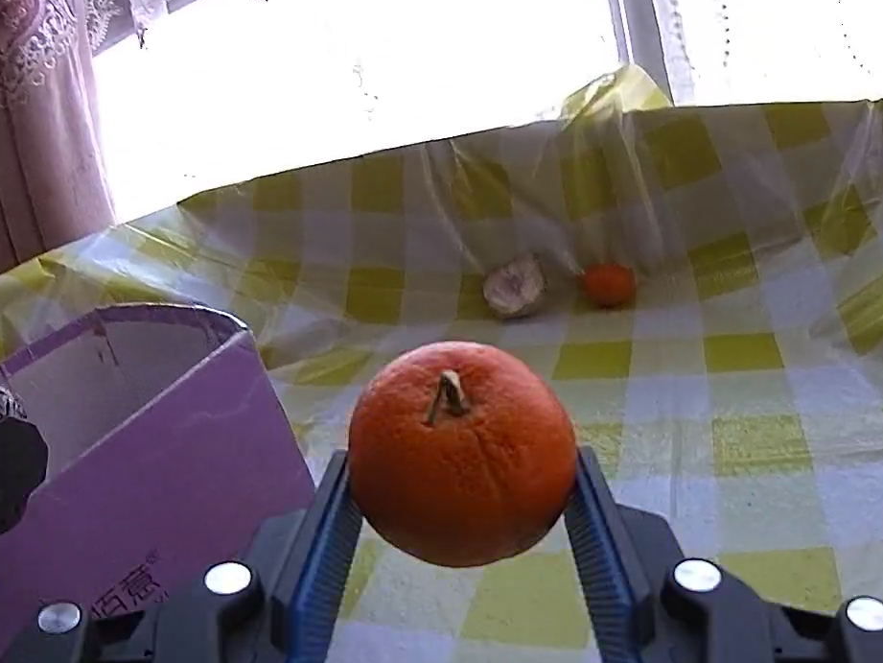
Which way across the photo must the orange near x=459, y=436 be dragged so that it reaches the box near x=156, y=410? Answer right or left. left
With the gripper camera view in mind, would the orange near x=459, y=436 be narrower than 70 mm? yes
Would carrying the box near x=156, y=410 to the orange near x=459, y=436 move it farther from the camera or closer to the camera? closer
